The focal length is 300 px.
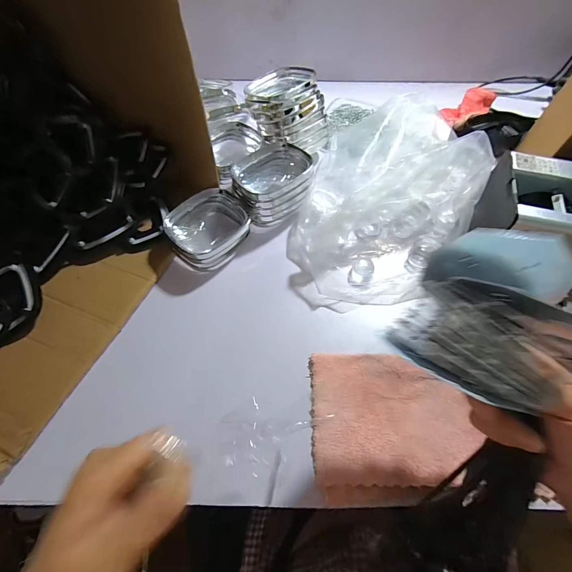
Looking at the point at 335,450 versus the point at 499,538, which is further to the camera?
the point at 335,450

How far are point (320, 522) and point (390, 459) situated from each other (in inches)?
6.01

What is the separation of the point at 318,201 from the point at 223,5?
0.495m

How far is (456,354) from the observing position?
18.2 centimetres

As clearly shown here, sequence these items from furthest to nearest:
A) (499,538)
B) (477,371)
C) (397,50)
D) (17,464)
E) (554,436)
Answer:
1. (397,50)
2. (17,464)
3. (499,538)
4. (554,436)
5. (477,371)

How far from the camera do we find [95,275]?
1.441 ft

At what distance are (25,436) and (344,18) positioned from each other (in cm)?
91.7

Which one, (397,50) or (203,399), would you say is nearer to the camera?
(203,399)

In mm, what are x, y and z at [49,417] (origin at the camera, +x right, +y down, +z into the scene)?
(-274, 153, 350)

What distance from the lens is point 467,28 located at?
0.626 metres

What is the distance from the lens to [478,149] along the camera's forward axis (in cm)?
39.8

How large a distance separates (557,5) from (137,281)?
899 millimetres

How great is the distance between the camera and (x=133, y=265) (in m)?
0.454

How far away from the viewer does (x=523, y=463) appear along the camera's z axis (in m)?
0.230

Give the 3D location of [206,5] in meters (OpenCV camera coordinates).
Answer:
(-0.160, -0.566, 0.608)

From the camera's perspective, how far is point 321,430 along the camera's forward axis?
13.44 inches

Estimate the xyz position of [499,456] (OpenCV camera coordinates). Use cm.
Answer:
(17.1, 13.6, 24.2)

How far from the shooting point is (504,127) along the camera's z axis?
60.2cm

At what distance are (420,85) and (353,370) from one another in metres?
0.749

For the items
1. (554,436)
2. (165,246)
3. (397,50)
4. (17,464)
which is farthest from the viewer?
(397,50)

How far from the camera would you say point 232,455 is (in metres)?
0.350

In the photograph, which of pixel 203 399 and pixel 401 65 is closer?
pixel 203 399

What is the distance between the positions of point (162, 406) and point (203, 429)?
2.52 inches
